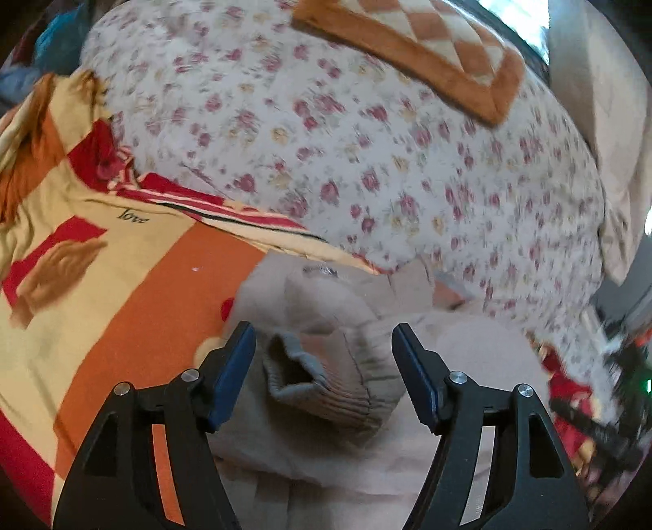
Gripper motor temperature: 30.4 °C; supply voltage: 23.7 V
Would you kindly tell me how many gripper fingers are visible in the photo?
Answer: There are two gripper fingers visible.
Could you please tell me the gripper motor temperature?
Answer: The gripper motor temperature is 30.4 °C.
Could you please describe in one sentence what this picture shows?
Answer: A black two-fingered gripper with blue tips is positioned over a crumpled grey-beige garment, with a colourful yellow, orange and red cloth to the left and a white floral fabric behind it.
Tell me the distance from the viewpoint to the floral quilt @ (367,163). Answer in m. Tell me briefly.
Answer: 0.324 metres.
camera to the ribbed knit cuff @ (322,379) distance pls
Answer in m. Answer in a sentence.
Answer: That's 0.113 metres.
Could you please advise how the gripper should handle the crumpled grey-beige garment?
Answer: Pinch a raised fold of the fabric gently and lift it slowly so that it doesn't snag or pull the cloth around it.
